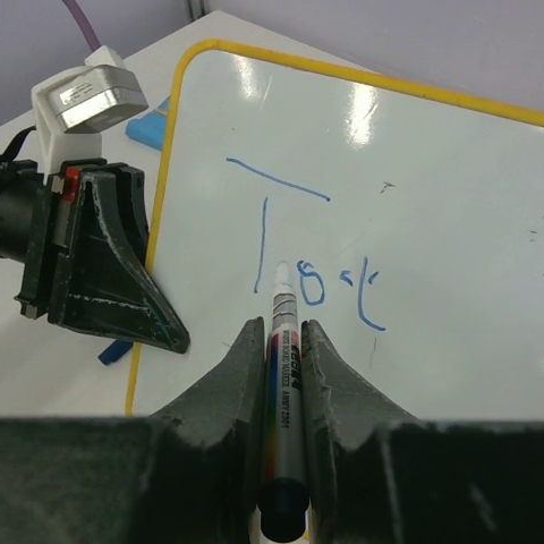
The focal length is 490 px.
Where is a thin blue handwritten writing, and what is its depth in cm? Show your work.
Pixel: (304, 265)
Edge pixels: (308, 263), (315, 305)
Size in pixels = √((315 − 308)² + (305 − 263)²) = 43 px
Real size ≈ 2.5 cm
Depth = focal length × real size / size in pixels = 490 × 2.5 / 43 = 28.5 cm
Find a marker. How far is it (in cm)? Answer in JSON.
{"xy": [283, 493], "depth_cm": 8.5}
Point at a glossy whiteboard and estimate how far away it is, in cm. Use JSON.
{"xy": [534, 261], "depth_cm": 22.9}
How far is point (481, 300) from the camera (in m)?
0.243
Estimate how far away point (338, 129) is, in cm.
25.1
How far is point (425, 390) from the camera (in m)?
0.265
